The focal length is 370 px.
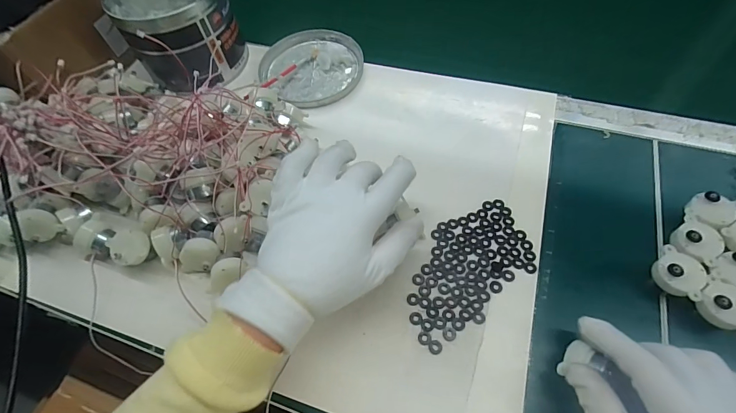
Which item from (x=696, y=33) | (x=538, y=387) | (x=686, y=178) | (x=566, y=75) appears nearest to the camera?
(x=538, y=387)

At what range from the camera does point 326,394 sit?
287mm

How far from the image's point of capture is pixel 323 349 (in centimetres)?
30.1

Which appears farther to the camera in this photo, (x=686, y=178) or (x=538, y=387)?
(x=686, y=178)

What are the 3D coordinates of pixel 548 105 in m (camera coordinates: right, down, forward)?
(0.202, -0.114, 0.417)

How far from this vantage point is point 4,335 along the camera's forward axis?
3.416ft

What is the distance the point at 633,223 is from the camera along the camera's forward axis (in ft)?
1.120

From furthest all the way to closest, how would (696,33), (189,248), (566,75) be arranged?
(566,75) > (696,33) > (189,248)

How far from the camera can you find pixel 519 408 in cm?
26.9

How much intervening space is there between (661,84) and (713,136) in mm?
524

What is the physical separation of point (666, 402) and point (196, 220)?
37.2cm

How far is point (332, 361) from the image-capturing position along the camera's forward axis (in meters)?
0.297

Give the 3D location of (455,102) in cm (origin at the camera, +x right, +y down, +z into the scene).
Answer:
(10.2, -12.1, 43.2)

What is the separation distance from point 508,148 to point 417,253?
156 millimetres

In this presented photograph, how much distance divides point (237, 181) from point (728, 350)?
415 millimetres

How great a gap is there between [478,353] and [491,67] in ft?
2.947

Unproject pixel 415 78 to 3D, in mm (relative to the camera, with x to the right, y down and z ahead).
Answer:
(60, -161, 466)

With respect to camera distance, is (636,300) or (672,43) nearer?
(636,300)

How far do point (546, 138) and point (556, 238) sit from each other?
0.383ft

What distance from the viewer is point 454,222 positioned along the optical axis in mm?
352

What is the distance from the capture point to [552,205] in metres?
0.356

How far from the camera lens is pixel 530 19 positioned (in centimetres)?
90.7

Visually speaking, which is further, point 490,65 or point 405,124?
point 490,65
